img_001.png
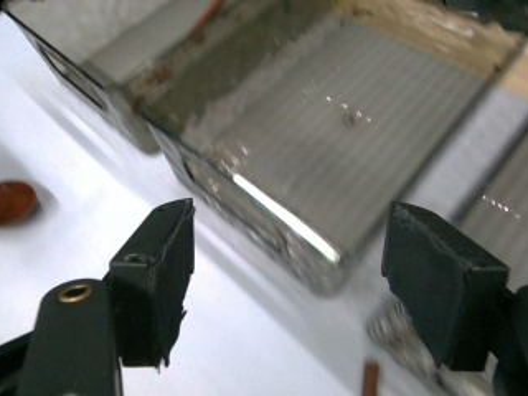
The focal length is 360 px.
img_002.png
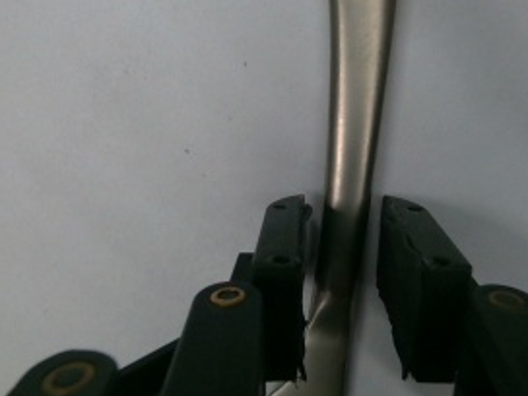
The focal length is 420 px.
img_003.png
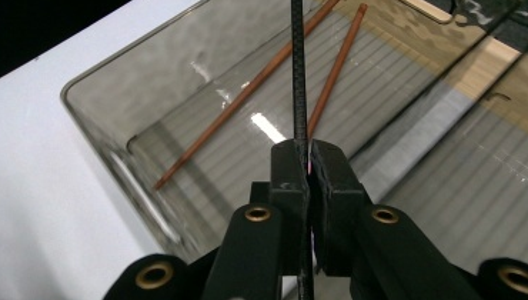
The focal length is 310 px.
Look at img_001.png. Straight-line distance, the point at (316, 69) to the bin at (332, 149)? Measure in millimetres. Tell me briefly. It's about 89 millimetres.
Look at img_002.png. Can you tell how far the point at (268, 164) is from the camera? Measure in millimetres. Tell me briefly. The depth is 106 millimetres.
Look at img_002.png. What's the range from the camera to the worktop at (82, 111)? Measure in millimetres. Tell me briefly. Its depth is about 112 millimetres.
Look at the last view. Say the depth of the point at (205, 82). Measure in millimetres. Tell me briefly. The depth is 275 millimetres.
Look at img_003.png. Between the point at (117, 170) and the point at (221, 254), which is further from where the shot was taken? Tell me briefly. I think the point at (117, 170).
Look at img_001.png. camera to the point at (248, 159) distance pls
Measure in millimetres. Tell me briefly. Maybe 283 millimetres.
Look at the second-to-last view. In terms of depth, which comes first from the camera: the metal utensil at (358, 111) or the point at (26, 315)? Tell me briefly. The metal utensil at (358, 111), by the look of it.
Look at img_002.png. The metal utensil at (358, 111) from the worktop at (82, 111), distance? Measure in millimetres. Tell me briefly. About 70 millimetres apart.
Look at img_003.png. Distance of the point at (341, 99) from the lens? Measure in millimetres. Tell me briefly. Somewhere near 257 millimetres.
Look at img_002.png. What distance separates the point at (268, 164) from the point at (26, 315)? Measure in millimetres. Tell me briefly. About 83 millimetres, straight-line.
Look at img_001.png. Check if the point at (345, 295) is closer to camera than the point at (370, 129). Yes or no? Yes
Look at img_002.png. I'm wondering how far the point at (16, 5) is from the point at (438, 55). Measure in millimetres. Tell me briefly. They're about 104 millimetres apart.
